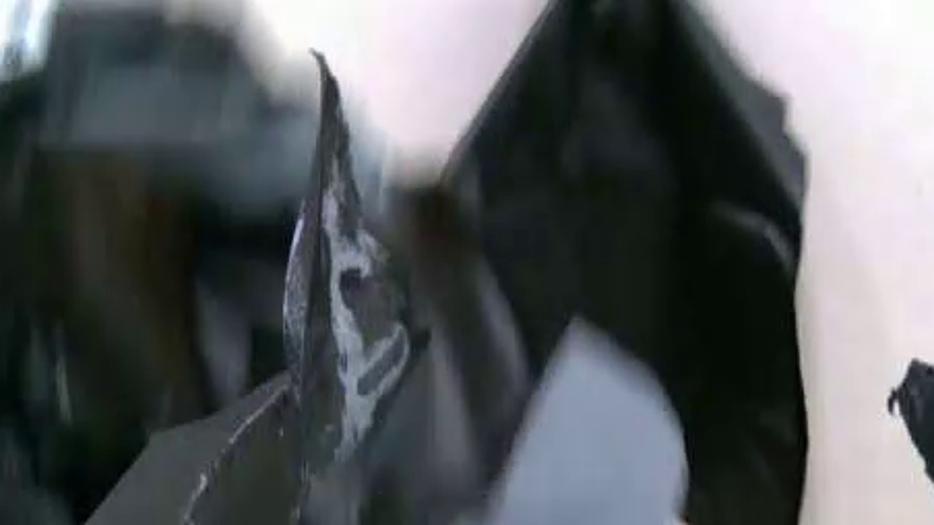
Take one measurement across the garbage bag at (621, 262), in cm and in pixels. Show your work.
Physical size ≈ 21.8 cm
Endpoints: (514, 311), (804, 180)
Size in pixels = √((804 − 514)² + (311 − 180)²) = 318 px
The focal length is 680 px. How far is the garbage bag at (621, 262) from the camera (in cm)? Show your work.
Depth = focal length × physical size / size in pixels = 680 × 21.8 / 318 = 46.6 cm
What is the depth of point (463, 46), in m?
0.52
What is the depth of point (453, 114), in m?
0.54
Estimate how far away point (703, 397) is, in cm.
50.1
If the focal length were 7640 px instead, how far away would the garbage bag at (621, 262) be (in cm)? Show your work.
Depth = focal length × physical size / size in pixels = 7640 × 21.8 / 318 = 523.7 cm
